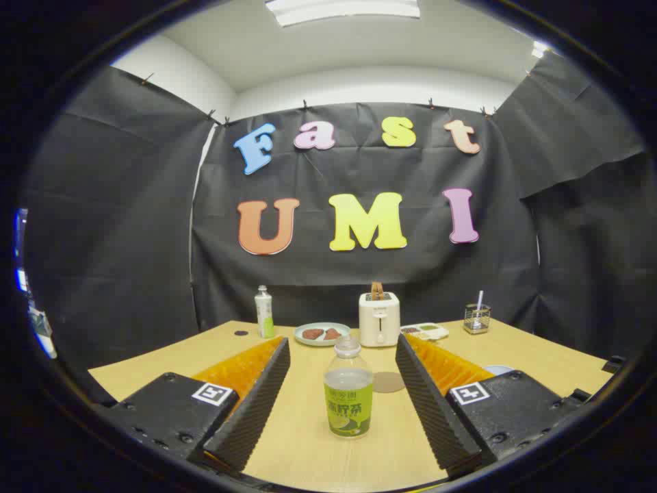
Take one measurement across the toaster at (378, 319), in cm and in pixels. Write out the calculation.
True size ≈ 11.8 cm
Opposite edges: (359, 320), (400, 318)
Size in pixels = √((400 − 359)² + (320 − 318)²) = 41 px
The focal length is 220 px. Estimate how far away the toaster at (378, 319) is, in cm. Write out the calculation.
Depth = focal length × true size / size in pixels = 220 × 11.8 / 41 = 63.3 cm
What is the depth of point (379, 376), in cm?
40.9
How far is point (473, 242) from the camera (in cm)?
86.7
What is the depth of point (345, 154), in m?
0.952
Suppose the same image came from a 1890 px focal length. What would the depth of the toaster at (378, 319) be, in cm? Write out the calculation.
Depth = focal length × true size / size in pixels = 1890 × 11.8 / 41 = 544.0 cm
